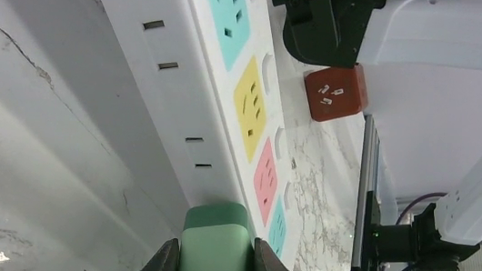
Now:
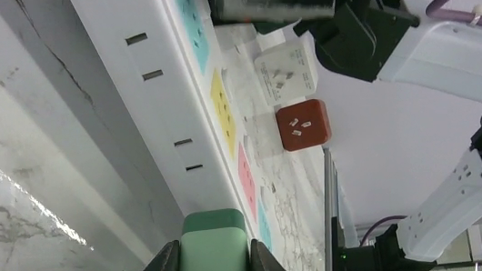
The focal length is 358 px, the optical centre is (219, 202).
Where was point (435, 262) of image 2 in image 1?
[478, 245]
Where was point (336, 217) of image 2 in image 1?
[372, 191]
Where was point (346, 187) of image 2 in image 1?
[389, 157]
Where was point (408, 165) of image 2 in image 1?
[463, 134]
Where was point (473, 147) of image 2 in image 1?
out of view
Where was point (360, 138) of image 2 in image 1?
[408, 104]
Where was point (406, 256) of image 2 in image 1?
[443, 238]
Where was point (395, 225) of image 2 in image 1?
[433, 205]
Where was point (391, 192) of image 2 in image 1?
[440, 164]
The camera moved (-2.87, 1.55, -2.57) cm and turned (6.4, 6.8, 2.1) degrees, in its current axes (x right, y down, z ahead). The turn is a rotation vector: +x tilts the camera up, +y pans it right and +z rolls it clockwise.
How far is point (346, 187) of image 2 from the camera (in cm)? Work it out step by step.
Same point in image 1: (389, 157)
Lens distortion: small
With the camera's turn undone = (389, 157) rotated by (-6.4, -6.8, -2.1) degrees = (337, 193)
Disparity in x = 337 − 346 = -9 px, too small to triangulate
Depth by eye ≈ 92.7 cm
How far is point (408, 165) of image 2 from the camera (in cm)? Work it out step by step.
Same point in image 1: (463, 134)
Lens distortion: small
With the camera's turn undone = (463, 134) rotated by (-6.4, -6.8, -2.1) degrees = (400, 171)
Disparity in x = 400 − 408 = -8 px, too small to triangulate
Depth by eye ≈ 83.9 cm
